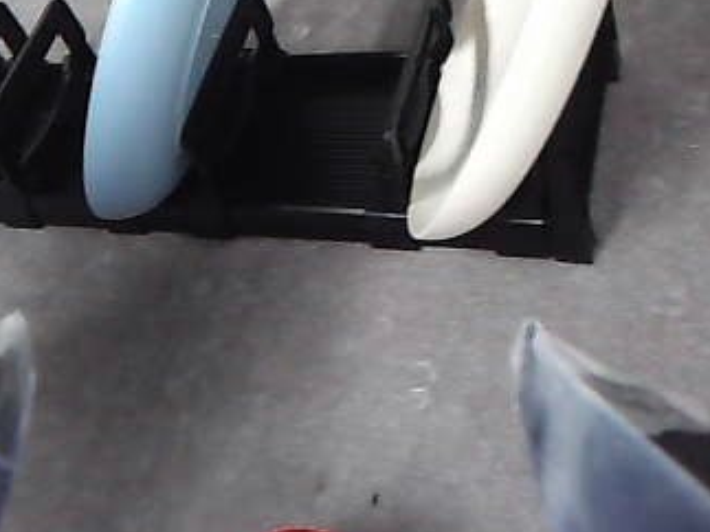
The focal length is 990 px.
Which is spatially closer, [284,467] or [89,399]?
[284,467]

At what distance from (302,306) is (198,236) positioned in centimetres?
7.9

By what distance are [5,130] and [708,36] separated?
36.9 cm

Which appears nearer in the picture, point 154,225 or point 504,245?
point 504,245

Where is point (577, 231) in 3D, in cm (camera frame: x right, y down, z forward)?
(9.4, -1.5, 43.1)

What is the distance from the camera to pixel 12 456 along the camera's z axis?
123 millimetres

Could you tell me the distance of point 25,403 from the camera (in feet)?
0.42

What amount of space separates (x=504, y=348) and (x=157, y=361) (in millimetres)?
167

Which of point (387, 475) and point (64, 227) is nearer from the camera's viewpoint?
point (387, 475)

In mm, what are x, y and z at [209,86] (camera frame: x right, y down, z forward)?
(-69, -86, 466)

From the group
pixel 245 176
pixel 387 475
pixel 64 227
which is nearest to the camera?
pixel 387 475

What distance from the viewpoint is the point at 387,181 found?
471 mm

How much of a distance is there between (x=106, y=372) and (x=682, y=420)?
41.2cm

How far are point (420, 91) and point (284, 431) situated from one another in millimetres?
175

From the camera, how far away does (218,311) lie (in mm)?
490

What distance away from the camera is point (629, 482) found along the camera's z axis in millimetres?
108

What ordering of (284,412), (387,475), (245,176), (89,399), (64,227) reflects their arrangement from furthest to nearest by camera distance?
(64,227), (245,176), (89,399), (284,412), (387,475)

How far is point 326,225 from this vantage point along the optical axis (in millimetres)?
484

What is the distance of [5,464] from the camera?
122 mm

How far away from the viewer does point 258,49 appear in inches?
20.94

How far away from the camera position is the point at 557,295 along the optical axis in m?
0.44

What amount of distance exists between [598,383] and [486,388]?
316mm

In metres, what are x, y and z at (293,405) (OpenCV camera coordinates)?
(-0.028, 0.062, 0.451)
